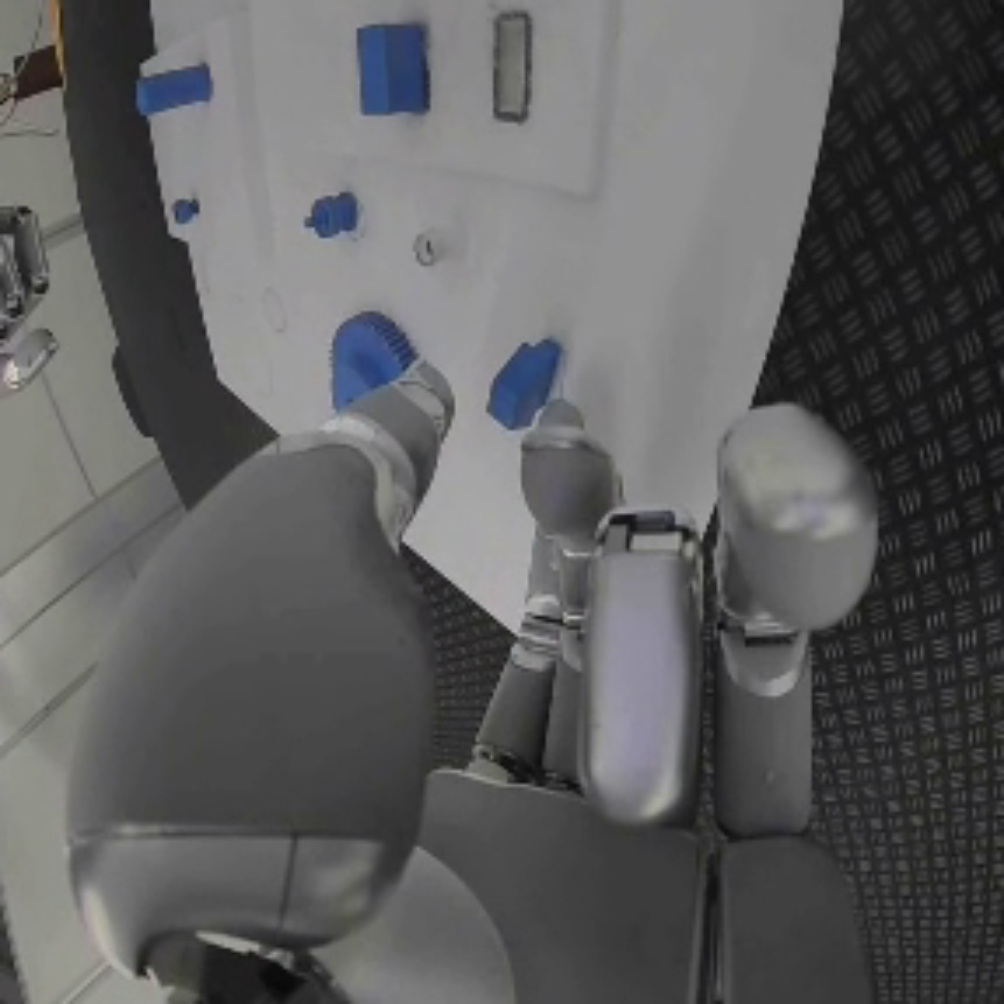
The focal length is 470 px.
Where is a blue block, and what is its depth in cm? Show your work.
Position in the image: (393, 57)
Endpoints: (393, 26), (393, 113)
Size in pixels = 113 − 26 = 87 px
Actual size ≈ 2.1 cm
Depth = focal length × actual size / size in pixels = 470 × 2.1 / 87 = 11.3 cm
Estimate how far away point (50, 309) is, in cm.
118.9
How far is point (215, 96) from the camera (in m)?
0.18
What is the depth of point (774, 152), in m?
0.08
